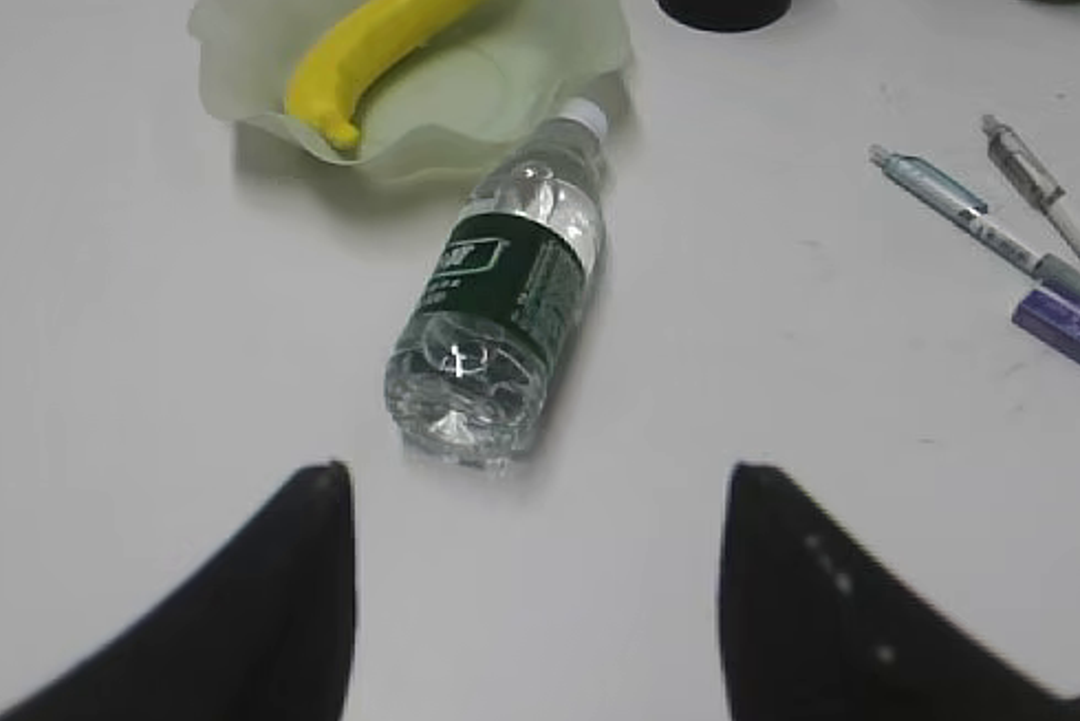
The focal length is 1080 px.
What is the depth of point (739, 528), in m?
0.108
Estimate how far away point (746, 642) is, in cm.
10.8
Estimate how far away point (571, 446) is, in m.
0.418
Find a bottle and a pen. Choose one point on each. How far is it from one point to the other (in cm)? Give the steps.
Bottle: pixel (499, 311), depth ≈ 39.0 cm
Pen: pixel (1037, 186), depth ≈ 49.5 cm
Difference in the image plane ≈ 24.8 cm
Depth difference = 49.5 - 39.0 = 10.5 cm
Total distance = √(difference in the image plane² + depth difference²) = √(24.8² + 10.5²) = 26.9 cm
